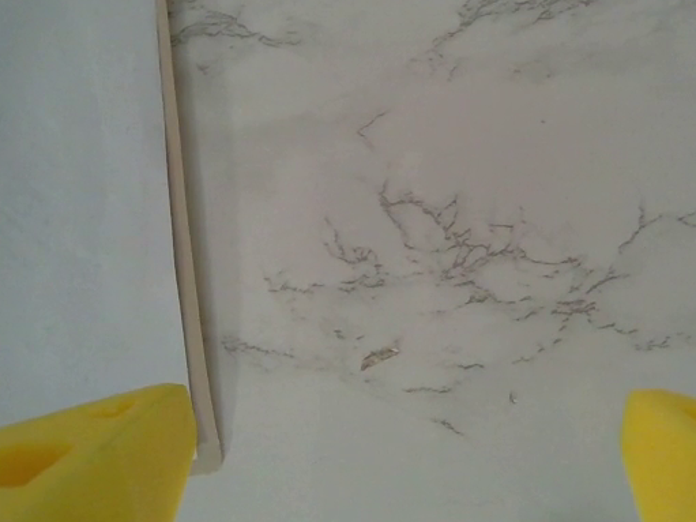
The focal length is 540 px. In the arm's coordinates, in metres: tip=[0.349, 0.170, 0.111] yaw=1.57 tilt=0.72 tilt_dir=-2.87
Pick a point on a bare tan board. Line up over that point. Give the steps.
Bare tan board: at (209, 454)
Going straight down, the gripper lands at: (472, 381)
Error right in the picture ≈ -0.098 m
Error up in the picture ≈ -0.028 m
Picture right, in the arm's axes = (cos(yaw), sin(yaw)) = (cos(1.57), sin(1.57)) = (0.001, 1.000)
Picture up, in the arm's axes = (-sin(yaw), cos(yaw)) = (-1.000, 0.001)
Move = error right × picture right + error up × picture up = -0.098 × (0.001, 1.000) + (-0.028) × (-1.000, 0.001) = (0.028, -0.098) m
New position = tip + move = (0.349, 0.170) + (0.028, -0.098) = (0.377, 0.072) m
Length of the move = √(0.028² + (-0.098)²) = 0.102 m
Already lined up (within 0.02 m)? 0.102 ≥ 0.02, so no
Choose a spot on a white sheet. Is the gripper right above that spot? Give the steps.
White sheet: at (75, 312)
Going straight down, the gripper lands at: (472, 381)
Error right in the picture ≈ -0.164 m
Error up in the picture ≈ 0.024 m
Picture right, in the arm's axes = (cos(yaw), sin(yaw)) = (cos(1.57), sin(1.57)) = (0.001, 1.000)
Picture up, in the arm's axes = (-sin(yaw), cos(yaw)) = (-1.000, 0.001)
Move = error right × picture right + error up × picture up = -0.164 × (0.001, 1.000) + 0.024 × (-1.000, 0.001) = (-0.024, -0.164) m
New position = tip + move = (0.349, 0.170) + (-0.024, -0.164) = (0.325, 0.006) m
Length of the move = √((-0.024)² + (-0.164)²) = 0.166 m
Lined up (within 0.02 m)? 0.166 ≥ 0.02, so no
